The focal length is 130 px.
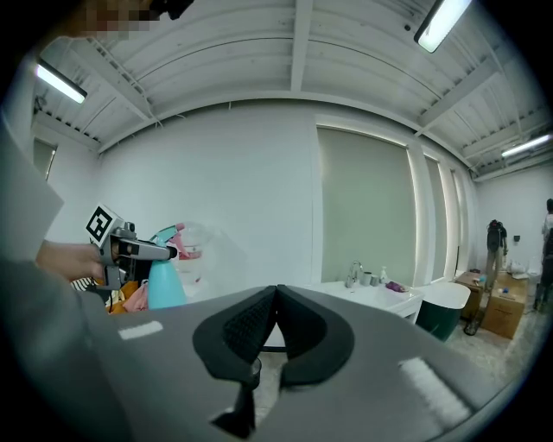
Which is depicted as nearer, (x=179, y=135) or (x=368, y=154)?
(x=179, y=135)

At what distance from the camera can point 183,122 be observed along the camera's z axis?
115.7cm

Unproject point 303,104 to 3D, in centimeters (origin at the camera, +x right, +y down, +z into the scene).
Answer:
(30.5, -130.7, 116.9)

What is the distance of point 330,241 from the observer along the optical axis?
1.228 metres

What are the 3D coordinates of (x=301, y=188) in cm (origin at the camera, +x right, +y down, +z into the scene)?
(21.3, -27.2, 110.5)

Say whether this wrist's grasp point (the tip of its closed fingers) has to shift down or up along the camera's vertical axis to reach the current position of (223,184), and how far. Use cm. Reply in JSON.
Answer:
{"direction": "up", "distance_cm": 37.4}

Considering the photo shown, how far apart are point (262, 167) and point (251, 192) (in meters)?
0.258

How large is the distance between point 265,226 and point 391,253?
4.914 feet

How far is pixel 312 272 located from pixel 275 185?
82.0 cm

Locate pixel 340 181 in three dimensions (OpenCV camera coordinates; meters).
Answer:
(0.683, -0.408, 1.280)

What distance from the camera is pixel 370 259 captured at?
1.218 meters

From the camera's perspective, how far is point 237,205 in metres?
1.093

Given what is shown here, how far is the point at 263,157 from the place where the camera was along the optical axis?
3.676ft

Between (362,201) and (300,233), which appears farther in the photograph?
(362,201)

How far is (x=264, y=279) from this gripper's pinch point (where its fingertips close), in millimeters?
1058

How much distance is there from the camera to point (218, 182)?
43.49 inches

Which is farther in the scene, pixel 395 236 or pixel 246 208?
pixel 395 236

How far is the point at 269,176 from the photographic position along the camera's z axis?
1109 millimetres

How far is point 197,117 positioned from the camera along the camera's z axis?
1159 mm

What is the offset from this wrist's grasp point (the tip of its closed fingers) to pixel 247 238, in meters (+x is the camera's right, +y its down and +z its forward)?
(-0.237, 0.105, 0.970)

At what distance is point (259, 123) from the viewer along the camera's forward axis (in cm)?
114.6

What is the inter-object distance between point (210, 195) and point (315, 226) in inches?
38.28

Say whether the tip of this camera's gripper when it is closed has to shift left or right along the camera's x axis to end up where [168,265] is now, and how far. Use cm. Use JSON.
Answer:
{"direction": "left", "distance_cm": 20.7}

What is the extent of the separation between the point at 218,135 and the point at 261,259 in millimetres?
1283

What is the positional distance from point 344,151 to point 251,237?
1387 mm
